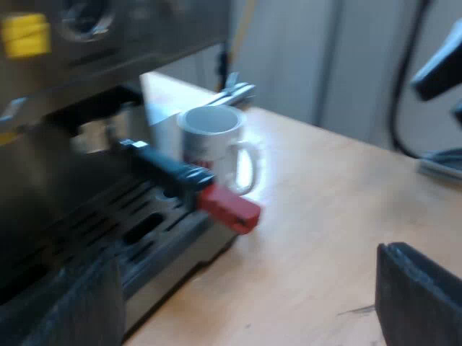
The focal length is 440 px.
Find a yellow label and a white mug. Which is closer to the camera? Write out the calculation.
Yellow label: at (26, 32), depth: about 23.9 cm
White mug: at (212, 143), depth: about 52.8 cm
Depths: 23.9 < 52.8
Answer: yellow label
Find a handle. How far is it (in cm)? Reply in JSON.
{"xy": [238, 145], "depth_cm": 53.7}
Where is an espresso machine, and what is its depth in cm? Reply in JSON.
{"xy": [110, 223], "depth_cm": 44.6}
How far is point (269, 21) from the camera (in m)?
1.328
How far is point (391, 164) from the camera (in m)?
0.652
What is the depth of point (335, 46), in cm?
125.2
